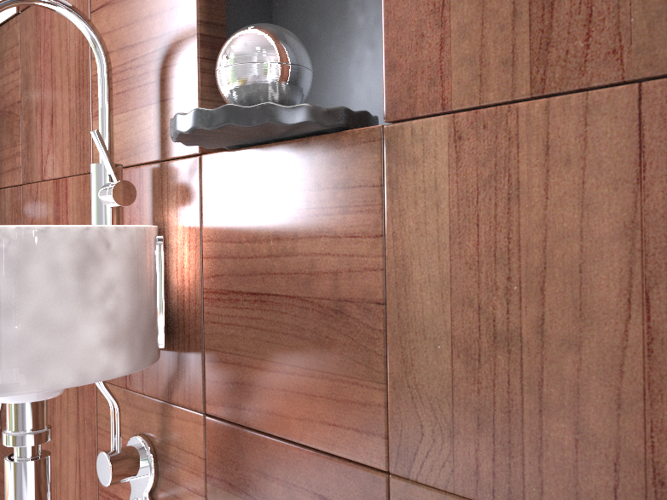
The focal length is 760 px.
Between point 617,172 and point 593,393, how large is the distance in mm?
155

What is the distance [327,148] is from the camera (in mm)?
742

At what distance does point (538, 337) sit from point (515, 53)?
0.71 ft

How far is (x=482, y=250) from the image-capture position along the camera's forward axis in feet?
1.97

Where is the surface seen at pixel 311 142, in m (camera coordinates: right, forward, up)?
(-0.02, 0.76, 0.11)

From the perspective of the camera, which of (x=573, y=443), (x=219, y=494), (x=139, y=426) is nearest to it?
(x=573, y=443)

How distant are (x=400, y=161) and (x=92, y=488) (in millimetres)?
814

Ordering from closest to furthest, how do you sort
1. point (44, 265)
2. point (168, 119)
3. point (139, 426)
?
1. point (44, 265)
2. point (168, 119)
3. point (139, 426)

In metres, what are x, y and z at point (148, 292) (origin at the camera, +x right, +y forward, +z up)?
(-0.22, 0.89, -0.05)

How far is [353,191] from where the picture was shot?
71 centimetres

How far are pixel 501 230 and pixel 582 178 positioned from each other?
3.1 inches

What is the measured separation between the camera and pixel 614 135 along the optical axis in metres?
0.51

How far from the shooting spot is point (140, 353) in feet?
2.84

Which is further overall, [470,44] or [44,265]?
[44,265]

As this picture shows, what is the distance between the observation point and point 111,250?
817 millimetres

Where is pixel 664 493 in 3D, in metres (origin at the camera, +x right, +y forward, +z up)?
(0.22, 0.50, -0.16)

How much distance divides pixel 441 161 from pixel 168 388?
0.54 metres

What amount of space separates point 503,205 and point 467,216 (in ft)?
0.12

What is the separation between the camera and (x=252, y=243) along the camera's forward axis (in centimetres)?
84

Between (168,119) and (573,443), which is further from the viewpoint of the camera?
(168,119)

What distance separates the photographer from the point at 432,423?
0.65 m

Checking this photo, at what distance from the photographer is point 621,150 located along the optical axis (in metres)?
0.51
